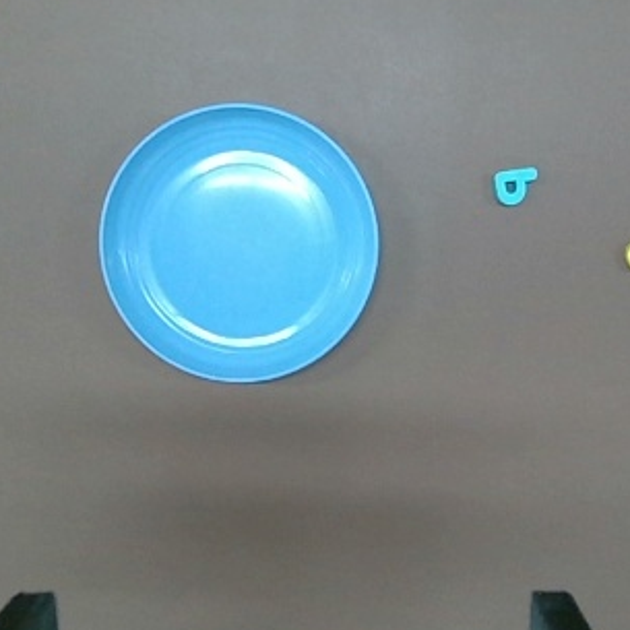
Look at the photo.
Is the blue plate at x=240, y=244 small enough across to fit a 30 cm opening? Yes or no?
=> Yes
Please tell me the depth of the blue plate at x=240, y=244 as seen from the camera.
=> About 58.5 cm
